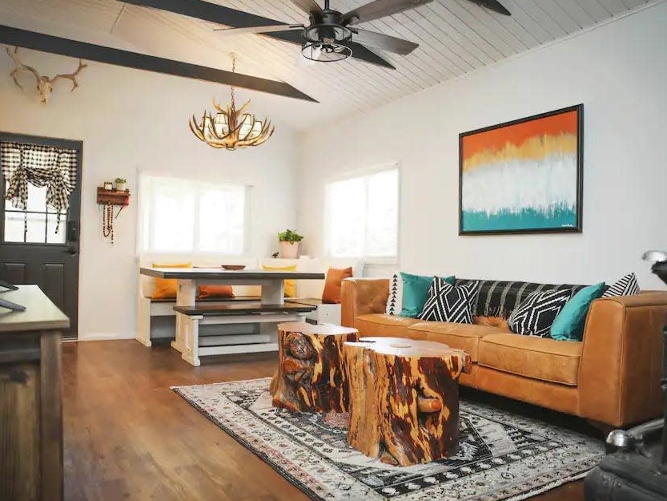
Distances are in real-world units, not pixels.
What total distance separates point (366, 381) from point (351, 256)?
3905 mm

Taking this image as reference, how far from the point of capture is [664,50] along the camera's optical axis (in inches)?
135

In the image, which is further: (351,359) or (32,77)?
(32,77)

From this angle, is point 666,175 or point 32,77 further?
point 32,77

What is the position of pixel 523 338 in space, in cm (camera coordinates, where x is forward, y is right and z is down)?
(328, 114, 53)

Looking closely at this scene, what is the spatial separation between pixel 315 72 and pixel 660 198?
3.53 meters

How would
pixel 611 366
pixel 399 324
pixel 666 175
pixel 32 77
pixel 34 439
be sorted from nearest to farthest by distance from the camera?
pixel 34 439, pixel 611 366, pixel 666 175, pixel 399 324, pixel 32 77

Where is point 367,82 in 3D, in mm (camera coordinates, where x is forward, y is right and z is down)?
(5545, 342, -1709)

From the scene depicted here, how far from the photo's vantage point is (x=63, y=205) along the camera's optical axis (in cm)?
598

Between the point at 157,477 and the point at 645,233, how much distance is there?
3.19 metres

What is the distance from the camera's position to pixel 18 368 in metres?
1.38

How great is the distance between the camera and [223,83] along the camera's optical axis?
5.81 meters

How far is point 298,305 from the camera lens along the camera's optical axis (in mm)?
5532

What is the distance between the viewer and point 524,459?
2515mm

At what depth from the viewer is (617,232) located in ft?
12.1

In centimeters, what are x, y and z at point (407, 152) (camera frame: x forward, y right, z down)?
(555, 76, -99)

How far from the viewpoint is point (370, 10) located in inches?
126

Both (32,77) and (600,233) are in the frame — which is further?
(32,77)

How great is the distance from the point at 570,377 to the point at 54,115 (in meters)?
5.71

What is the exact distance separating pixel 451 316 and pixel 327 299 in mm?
2105

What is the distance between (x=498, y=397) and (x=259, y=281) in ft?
8.82

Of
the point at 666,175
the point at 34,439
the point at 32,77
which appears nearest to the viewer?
the point at 34,439

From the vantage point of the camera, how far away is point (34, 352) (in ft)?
4.50
